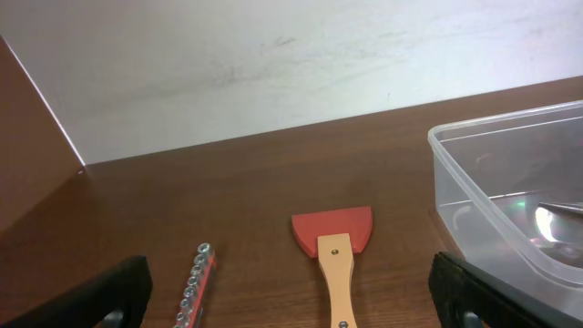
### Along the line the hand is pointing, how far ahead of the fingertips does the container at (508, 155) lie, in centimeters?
About 20.7 cm.

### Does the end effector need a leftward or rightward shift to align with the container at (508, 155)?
Right.

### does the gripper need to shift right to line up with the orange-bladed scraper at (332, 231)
yep

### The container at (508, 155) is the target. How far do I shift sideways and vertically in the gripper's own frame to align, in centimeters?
Shift 22.4 cm right and 5.3 cm down.

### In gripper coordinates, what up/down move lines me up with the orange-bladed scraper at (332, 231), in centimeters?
Shift 14.0 cm down.

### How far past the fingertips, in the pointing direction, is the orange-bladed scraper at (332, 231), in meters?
About 0.193 m, forward only.

